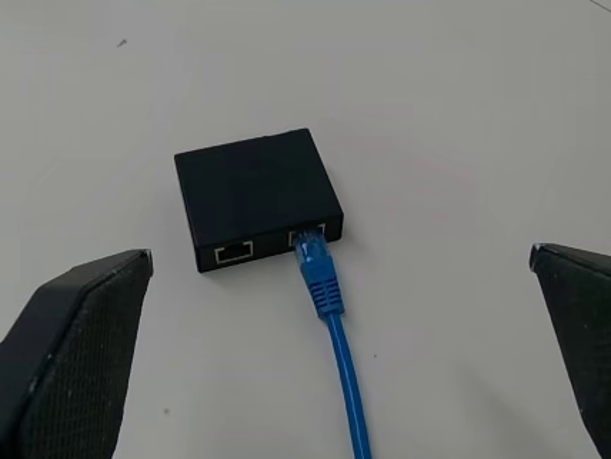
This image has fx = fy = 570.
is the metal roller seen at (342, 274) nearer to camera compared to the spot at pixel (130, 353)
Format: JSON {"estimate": null}
